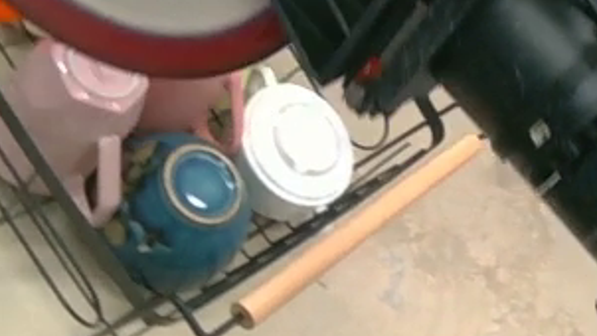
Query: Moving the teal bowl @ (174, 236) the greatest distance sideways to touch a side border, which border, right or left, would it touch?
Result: Right
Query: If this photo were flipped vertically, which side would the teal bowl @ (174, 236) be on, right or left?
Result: Left
